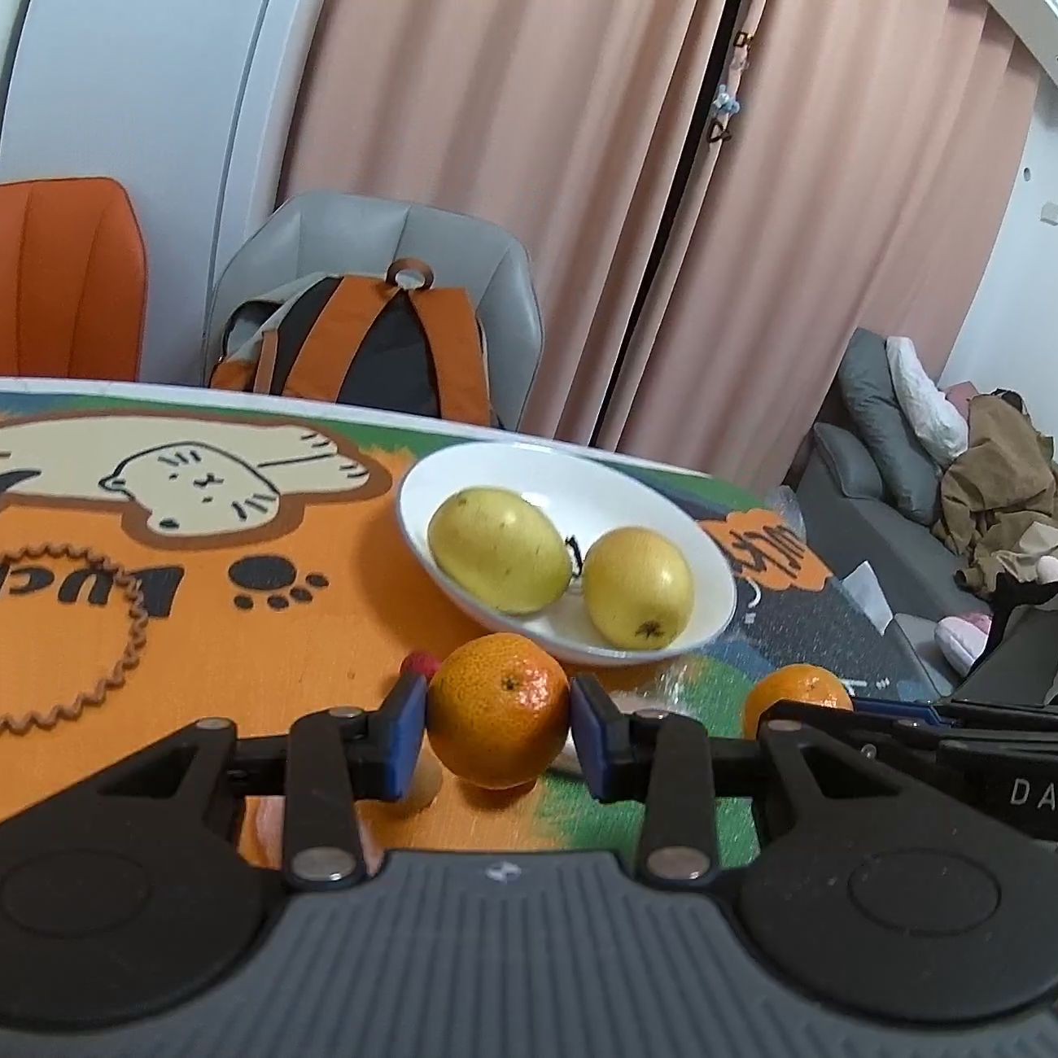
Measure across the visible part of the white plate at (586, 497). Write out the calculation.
Actual span ≈ 19.9 cm
Edges: (400, 485), (727, 623)
Apparent span = sqrt((727 - 400)^2 + (623 - 485)^2) = 355 px
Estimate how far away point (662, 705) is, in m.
0.278
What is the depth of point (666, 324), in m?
1.621
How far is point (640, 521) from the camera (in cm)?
41.6
